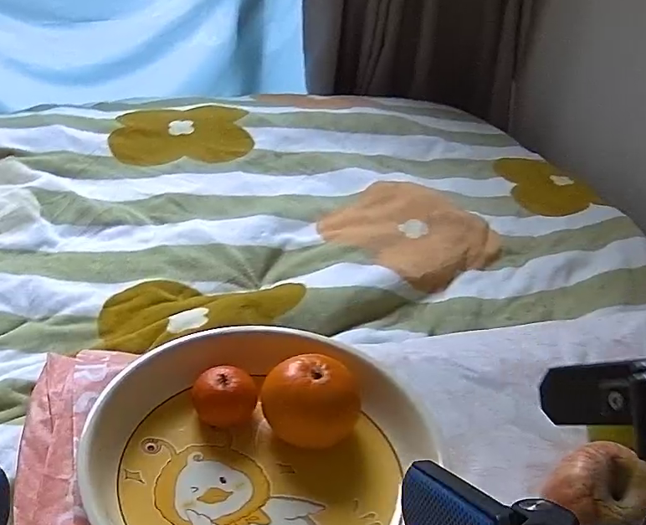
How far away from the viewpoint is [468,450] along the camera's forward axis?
37.8 cm

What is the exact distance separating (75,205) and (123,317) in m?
0.268

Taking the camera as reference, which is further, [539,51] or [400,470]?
[539,51]

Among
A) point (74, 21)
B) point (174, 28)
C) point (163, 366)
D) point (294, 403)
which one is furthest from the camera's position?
point (174, 28)

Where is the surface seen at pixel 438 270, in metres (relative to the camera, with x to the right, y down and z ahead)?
(0.165, 0.009, 0.883)

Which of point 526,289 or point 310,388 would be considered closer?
point 310,388

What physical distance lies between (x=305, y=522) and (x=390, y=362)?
0.501 feet

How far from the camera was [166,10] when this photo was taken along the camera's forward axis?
1.440 meters

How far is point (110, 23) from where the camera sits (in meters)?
1.400

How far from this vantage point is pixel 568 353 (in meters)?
0.479

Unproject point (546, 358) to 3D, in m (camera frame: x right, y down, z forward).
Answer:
(0.179, 0.071, 0.468)

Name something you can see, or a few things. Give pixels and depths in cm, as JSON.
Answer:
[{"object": "pink printed bag", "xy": [43, 500], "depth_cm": 28.8}, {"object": "cream plate", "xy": [97, 450], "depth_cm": 30.5}, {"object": "small tangerine", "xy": [224, 395], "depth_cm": 34.7}, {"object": "brownish apple", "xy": [603, 475], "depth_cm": 29.9}, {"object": "flowered striped quilt", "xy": [51, 249], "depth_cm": 81.9}]

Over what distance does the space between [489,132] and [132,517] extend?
1.283m

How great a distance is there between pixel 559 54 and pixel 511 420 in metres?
1.249

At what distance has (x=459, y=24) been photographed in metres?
1.525

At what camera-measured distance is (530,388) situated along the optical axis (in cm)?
43.2

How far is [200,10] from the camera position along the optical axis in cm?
147.3

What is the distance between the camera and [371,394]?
38.0cm
